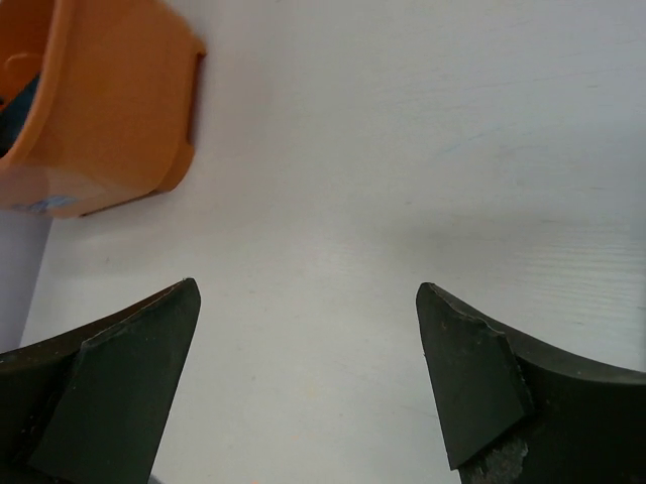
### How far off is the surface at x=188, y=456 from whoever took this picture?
0.38 m

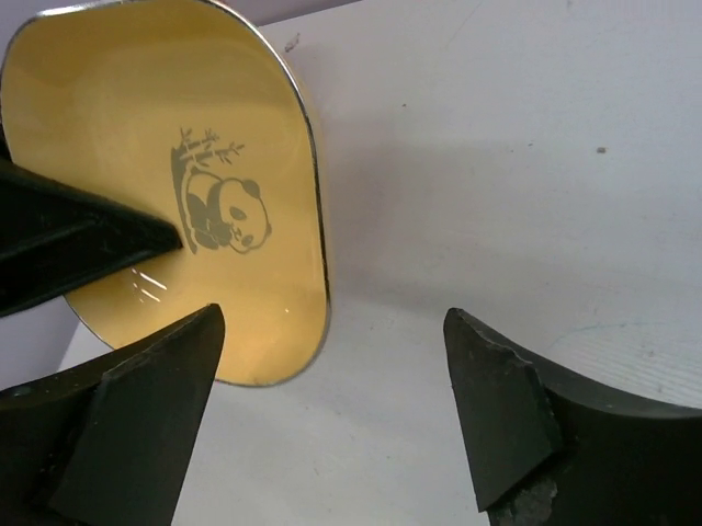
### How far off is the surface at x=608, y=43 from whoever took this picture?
0.35 m

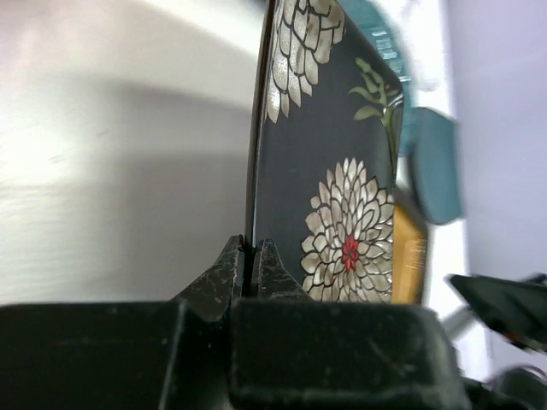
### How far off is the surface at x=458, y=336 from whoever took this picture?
0.62 m

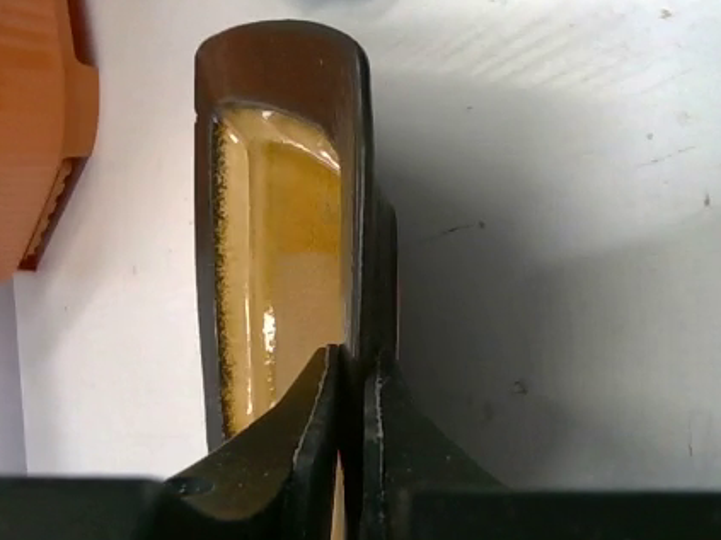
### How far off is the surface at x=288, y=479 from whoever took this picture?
0.08 m

